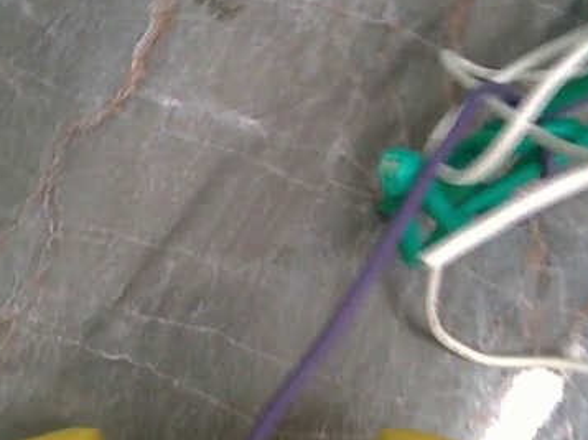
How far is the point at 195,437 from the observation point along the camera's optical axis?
101mm

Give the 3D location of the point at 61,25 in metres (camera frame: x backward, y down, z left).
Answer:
(-0.109, -0.034, 0.040)

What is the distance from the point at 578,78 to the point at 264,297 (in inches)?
2.76

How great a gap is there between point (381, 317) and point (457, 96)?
0.04 m

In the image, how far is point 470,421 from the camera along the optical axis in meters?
0.11

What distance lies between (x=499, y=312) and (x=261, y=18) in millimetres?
66

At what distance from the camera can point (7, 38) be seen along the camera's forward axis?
0.11m

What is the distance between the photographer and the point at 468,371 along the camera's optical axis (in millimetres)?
111

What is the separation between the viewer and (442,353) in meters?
0.11

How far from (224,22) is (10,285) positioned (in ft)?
0.19

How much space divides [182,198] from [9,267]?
0.03 metres

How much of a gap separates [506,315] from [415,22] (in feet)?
0.18

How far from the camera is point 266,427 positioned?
0.10 meters

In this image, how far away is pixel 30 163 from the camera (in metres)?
0.10

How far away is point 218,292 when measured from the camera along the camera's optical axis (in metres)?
0.11

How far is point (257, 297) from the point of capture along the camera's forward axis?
10.7 cm

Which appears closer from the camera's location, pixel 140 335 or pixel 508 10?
pixel 140 335

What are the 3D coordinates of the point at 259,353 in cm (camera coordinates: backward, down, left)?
(-10.5, 2.2, 0.6)

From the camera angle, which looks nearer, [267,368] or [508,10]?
[267,368]

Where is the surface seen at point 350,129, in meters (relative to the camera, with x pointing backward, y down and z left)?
(-0.116, -0.016, -0.010)
